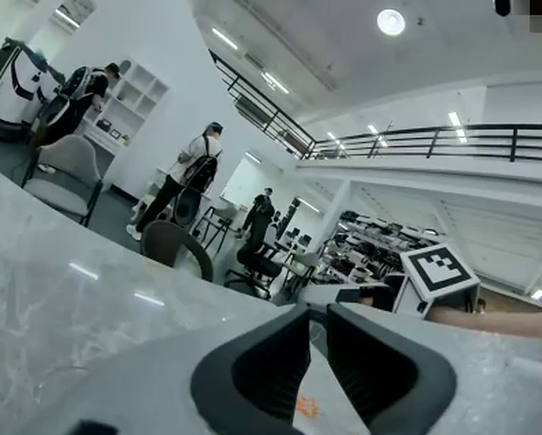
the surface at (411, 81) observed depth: 3.753 metres
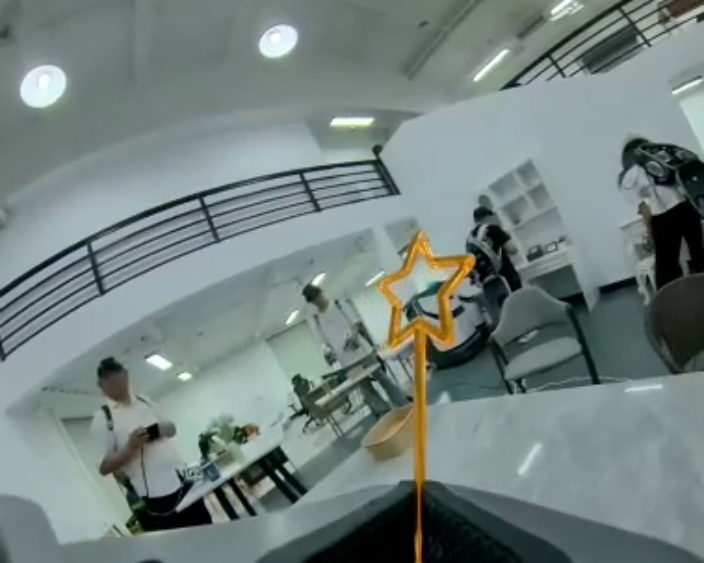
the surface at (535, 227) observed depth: 3.108 metres
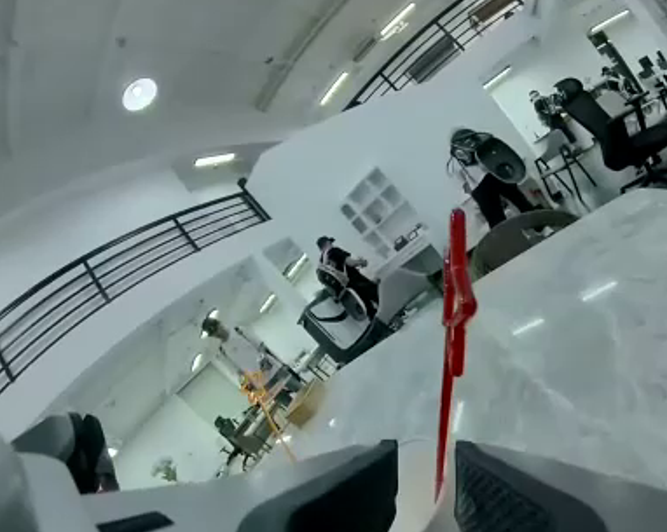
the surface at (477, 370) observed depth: 0.299 metres
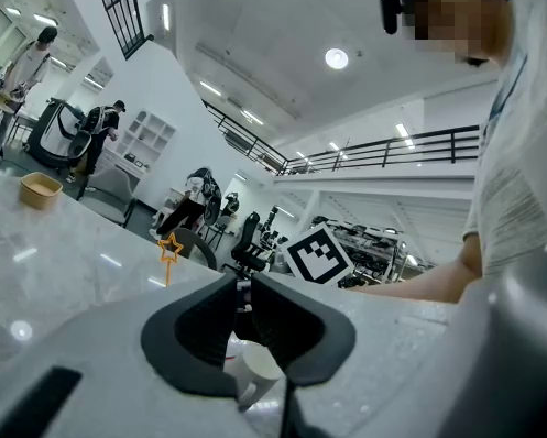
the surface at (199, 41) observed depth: 3.817 metres
